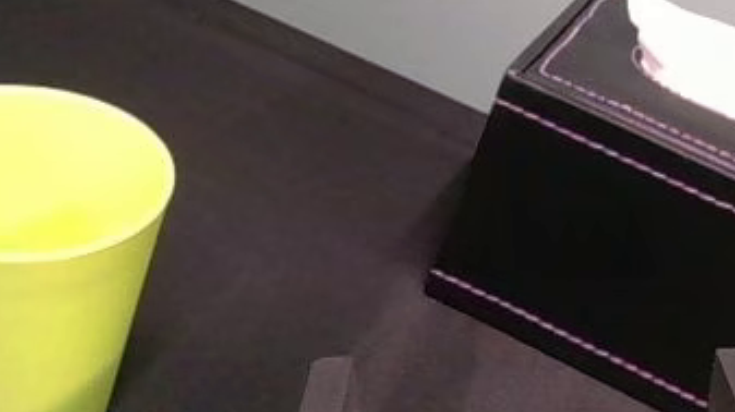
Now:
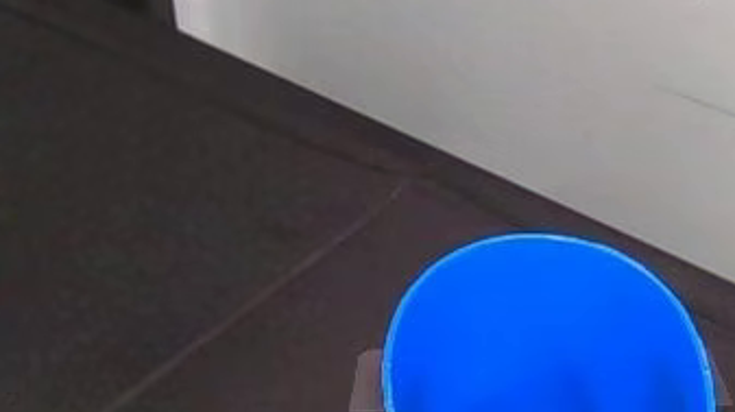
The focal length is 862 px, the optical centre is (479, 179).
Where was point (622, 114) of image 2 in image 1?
out of view
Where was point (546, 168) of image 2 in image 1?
hidden
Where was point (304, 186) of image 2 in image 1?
out of view
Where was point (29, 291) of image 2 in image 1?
out of view
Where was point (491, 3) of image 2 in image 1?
out of view
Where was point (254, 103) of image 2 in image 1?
out of view
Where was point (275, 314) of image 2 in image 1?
out of view
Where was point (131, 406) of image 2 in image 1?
out of view
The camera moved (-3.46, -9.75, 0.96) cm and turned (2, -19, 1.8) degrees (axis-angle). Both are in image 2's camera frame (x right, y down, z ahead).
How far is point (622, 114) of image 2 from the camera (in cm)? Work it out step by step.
In image 1: out of view, so can't triangulate
Estimated depth ≈ 74.1 cm
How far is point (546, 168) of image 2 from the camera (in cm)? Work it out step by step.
In image 1: hidden, so can't triangulate
Estimated depth ≈ 81.8 cm
